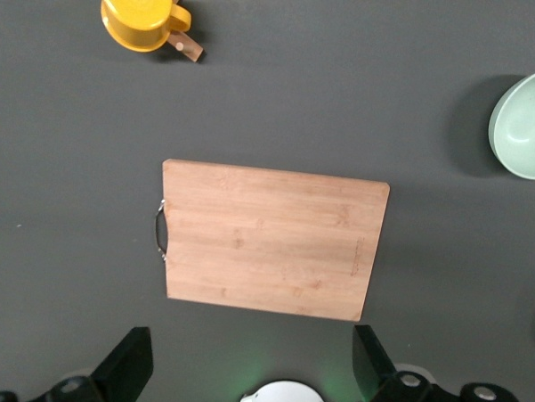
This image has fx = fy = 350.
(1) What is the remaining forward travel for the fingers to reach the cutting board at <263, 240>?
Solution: 14.7 in.
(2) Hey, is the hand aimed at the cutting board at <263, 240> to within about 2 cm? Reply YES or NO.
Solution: YES.
